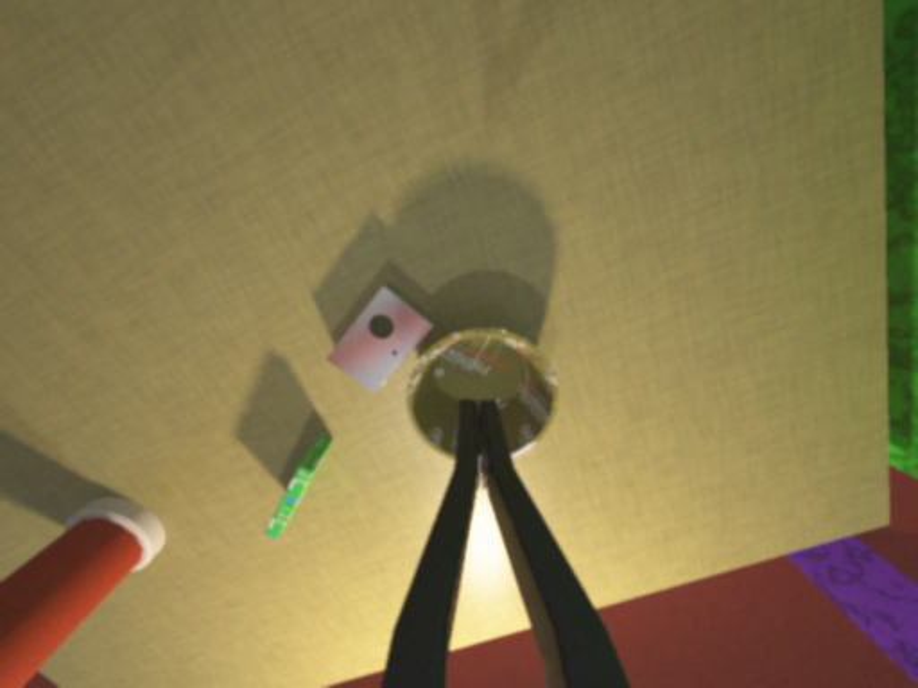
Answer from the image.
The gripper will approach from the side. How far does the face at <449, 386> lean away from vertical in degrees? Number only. 89
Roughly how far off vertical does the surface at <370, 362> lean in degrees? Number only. 90
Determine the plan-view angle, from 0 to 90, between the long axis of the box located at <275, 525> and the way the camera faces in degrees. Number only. 31
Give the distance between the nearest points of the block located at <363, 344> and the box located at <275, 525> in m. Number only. 0.082
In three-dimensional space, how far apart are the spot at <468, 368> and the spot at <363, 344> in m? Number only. 0.098
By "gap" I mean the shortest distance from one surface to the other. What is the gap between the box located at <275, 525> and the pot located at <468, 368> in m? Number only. 0.101
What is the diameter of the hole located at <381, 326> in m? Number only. 0.022
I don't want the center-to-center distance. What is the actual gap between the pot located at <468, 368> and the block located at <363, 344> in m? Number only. 0.010
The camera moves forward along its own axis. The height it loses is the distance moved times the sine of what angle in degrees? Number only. 71
